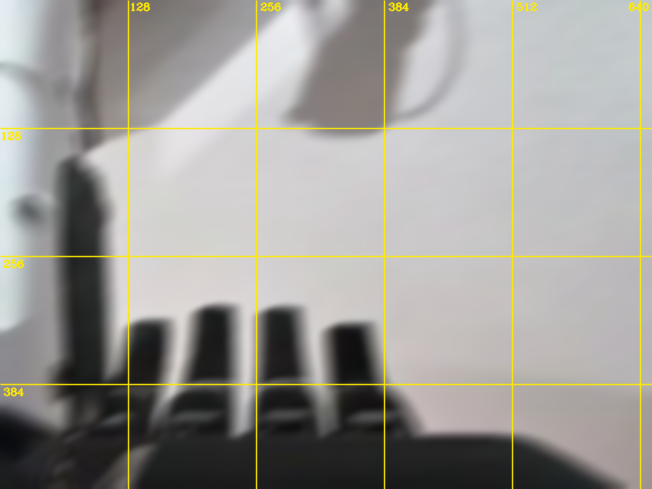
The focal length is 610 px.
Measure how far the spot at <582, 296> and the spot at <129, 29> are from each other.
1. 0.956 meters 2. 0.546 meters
2.
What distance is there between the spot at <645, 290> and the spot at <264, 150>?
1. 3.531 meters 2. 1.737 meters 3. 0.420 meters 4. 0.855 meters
3.
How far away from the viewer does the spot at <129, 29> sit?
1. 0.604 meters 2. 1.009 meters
1.
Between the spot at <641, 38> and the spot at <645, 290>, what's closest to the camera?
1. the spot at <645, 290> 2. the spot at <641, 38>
2.
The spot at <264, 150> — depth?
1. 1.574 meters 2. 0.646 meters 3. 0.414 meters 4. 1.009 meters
2.
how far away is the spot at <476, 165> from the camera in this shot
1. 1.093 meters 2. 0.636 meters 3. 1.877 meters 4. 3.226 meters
2.
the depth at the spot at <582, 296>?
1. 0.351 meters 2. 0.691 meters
2.
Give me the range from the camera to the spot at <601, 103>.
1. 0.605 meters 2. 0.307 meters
1.
